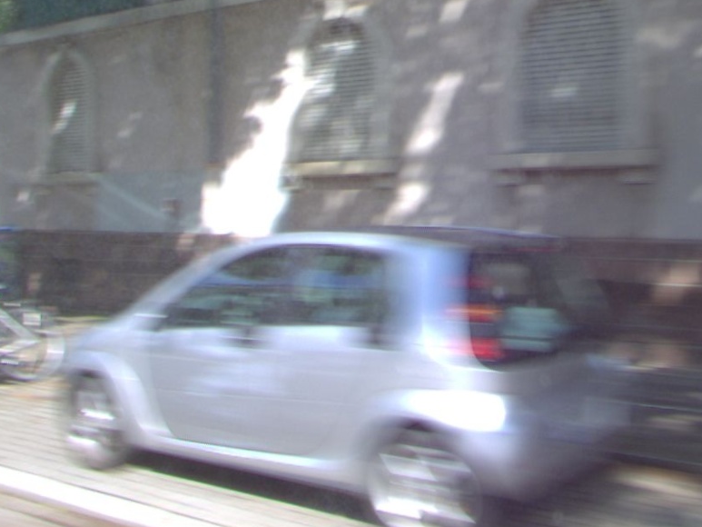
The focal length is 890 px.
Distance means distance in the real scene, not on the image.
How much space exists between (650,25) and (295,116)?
4.58 m

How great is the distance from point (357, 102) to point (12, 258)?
6907mm

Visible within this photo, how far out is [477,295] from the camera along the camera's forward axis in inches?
166

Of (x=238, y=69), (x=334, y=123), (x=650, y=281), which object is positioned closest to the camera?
(x=650, y=281)

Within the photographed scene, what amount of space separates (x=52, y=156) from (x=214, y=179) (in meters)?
3.79

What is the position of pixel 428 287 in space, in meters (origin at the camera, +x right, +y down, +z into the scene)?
(0.38, 0.11, 4.30)

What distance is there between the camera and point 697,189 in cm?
791

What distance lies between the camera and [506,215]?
924cm

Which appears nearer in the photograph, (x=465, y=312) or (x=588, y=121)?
(x=465, y=312)

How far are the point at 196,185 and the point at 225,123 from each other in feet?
3.12

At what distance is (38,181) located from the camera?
564 inches

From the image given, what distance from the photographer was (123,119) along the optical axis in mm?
13202

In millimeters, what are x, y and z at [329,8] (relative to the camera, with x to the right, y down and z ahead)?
(-246, -2908, 10567)

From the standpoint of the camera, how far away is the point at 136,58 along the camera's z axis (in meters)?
13.0

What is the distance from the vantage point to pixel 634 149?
26.9 ft

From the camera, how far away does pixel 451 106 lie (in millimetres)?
9579

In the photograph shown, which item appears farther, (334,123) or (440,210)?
(334,123)

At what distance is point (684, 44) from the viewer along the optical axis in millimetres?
7908

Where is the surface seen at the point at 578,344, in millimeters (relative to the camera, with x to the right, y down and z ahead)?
(1194, 415, 4605)

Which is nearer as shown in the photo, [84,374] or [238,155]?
[84,374]

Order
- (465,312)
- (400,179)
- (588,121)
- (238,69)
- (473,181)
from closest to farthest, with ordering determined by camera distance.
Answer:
(465,312), (588,121), (473,181), (400,179), (238,69)

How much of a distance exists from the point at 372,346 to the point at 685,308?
465 cm

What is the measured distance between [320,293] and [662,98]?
12.7 ft
